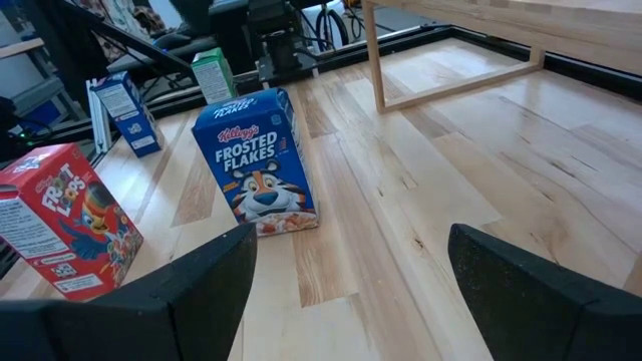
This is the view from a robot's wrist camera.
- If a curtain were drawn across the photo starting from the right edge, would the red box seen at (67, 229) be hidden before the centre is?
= no
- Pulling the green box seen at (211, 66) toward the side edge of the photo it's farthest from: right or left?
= right
